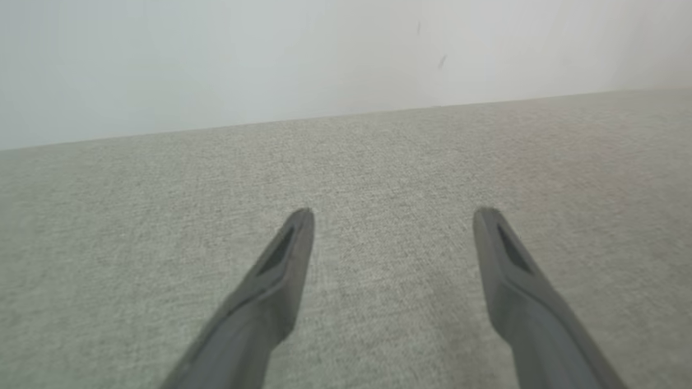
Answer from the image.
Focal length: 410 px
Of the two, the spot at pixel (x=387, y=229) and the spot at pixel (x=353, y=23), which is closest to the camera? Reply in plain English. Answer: Going with the spot at pixel (x=387, y=229).
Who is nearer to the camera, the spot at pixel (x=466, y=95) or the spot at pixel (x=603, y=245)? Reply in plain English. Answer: the spot at pixel (x=603, y=245)
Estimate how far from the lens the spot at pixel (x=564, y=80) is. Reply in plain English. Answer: 50.6 centimeters.
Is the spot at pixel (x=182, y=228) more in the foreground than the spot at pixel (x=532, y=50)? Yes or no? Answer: Yes.
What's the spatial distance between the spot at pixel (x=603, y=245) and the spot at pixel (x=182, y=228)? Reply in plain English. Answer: Just about 14.7 centimeters.
